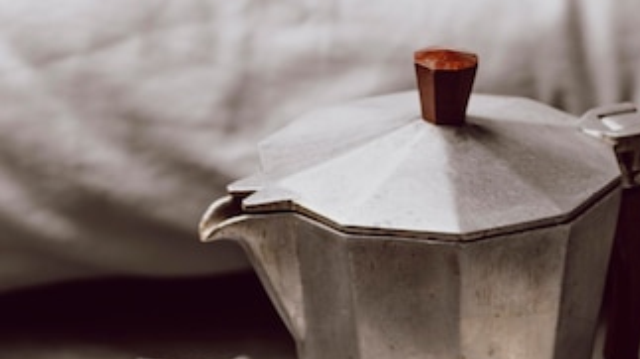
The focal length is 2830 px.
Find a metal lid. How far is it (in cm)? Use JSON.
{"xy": [432, 161], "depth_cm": 73.9}
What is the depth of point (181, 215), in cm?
98.6
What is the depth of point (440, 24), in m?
0.966
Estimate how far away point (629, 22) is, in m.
0.980
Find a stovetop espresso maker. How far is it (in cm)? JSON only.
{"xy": [468, 330], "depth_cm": 74.4}
